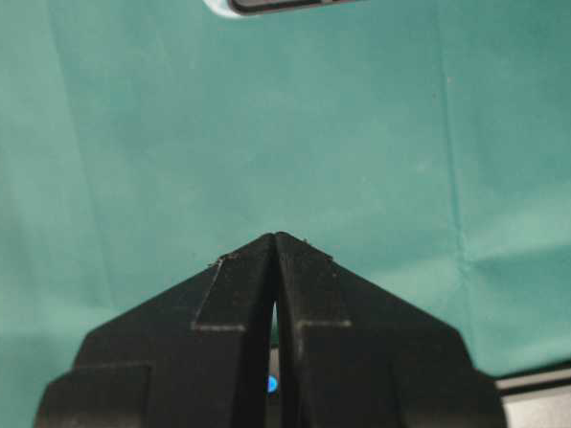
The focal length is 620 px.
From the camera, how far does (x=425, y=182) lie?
407mm

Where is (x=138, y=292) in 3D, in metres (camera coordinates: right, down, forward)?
(-0.099, 0.053, 0.417)

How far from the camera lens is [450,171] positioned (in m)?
0.406

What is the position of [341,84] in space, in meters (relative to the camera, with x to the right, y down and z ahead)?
(0.035, -0.082, 0.395)

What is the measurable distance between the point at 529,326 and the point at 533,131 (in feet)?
0.433

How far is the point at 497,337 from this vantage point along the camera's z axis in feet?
1.404

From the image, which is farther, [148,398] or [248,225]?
[248,225]

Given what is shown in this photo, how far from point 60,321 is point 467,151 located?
29.2 centimetres

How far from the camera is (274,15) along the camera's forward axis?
387 mm

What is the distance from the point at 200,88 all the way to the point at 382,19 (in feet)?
0.397

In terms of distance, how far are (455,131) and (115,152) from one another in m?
0.219

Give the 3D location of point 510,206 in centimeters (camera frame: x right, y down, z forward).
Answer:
(14.7, -0.5, 41.1)

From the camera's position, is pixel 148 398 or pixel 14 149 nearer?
pixel 148 398

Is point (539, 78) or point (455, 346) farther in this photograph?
point (539, 78)

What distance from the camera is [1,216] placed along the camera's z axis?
0.405m

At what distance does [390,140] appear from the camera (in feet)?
1.319

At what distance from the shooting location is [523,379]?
0.434 m

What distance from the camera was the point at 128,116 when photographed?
396 mm

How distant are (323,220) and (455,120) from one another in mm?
106

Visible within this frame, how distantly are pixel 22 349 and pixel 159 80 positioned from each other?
20.5cm

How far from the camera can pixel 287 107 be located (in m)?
0.397
